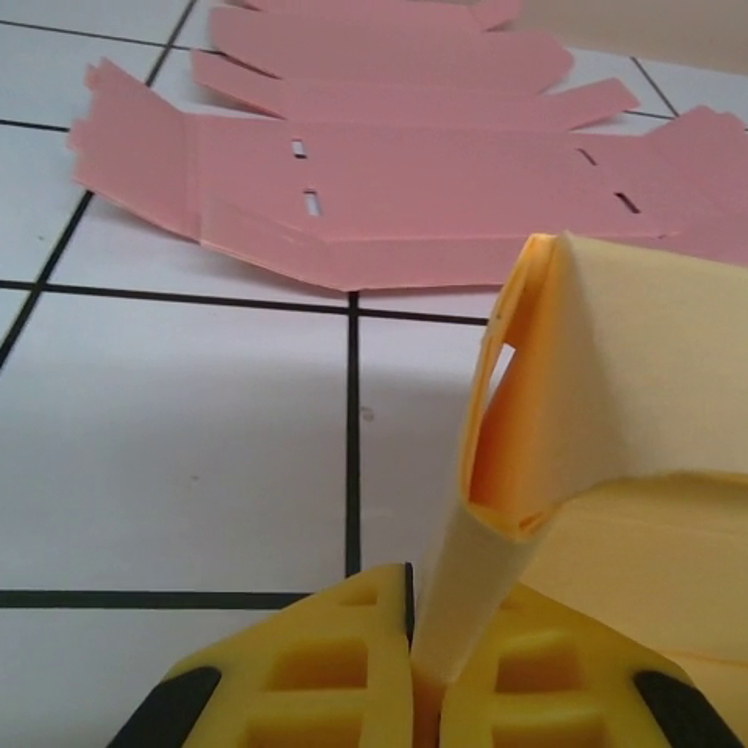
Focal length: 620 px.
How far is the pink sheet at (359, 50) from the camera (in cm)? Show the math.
Physical span: about 20.8 cm
Endpoints: (212, 39), (570, 68)
Apparent span = sqrt((570 - 212)^2 + (68 - 39)^2) = 359 px
Depth = focal length * physical span / apparent span = 620 * 20.8 / 359 = 35.9 cm
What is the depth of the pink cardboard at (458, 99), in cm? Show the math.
Physical span: about 22.2 cm
Endpoints: (196, 82), (622, 111)
Apparent span = sqrt((622 - 196)^2 + (111 - 82)^2) = 427 px
Depth = focal length * physical span / apparent span = 620 * 22.2 / 427 = 32.2 cm
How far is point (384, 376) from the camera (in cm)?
19.2
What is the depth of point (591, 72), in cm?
40.3
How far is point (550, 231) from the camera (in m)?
0.259
